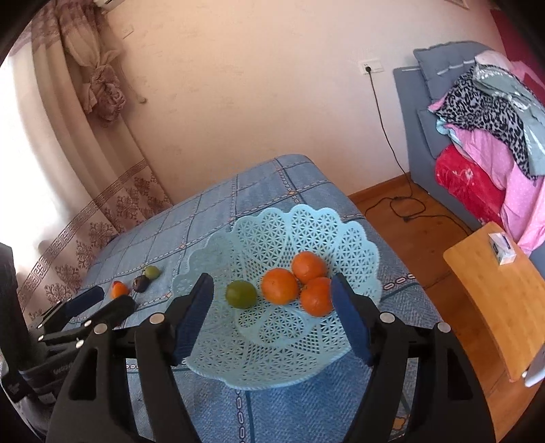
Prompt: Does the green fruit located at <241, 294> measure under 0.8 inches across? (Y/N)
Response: N

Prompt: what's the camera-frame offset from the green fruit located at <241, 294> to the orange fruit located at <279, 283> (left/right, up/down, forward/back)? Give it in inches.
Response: 1.5 inches right, 0.6 inches up, 0.4 inches back

